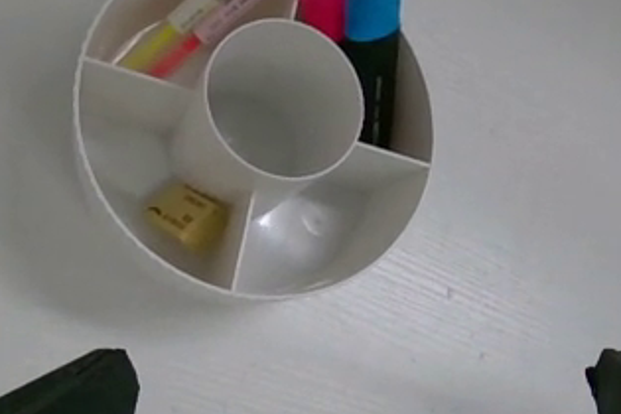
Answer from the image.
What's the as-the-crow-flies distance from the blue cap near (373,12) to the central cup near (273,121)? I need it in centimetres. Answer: 6.1 centimetres
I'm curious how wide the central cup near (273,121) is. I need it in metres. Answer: 0.062 metres
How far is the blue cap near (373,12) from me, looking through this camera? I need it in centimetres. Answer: 31.6 centimetres
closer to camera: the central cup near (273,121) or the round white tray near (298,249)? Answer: the central cup
